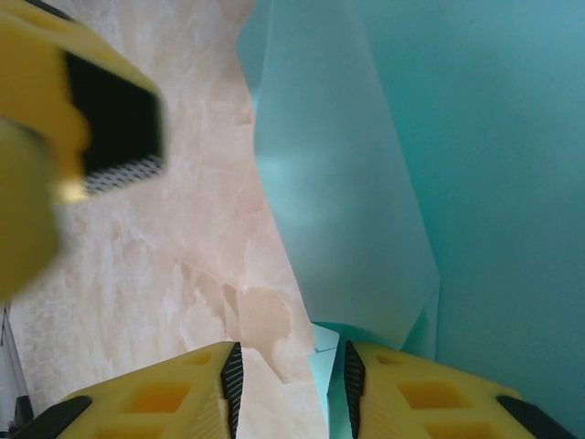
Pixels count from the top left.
[request] how far to strafe and how far to raise or lower to aim at the teal paper sheet at (478, 80)
[reply] 4 centimetres to the right; 7 centimetres up
[request] How far does the hand have to reach forward to get level with the teal paper sheet at (478, 80)?
[reply] roughly 2 centimetres
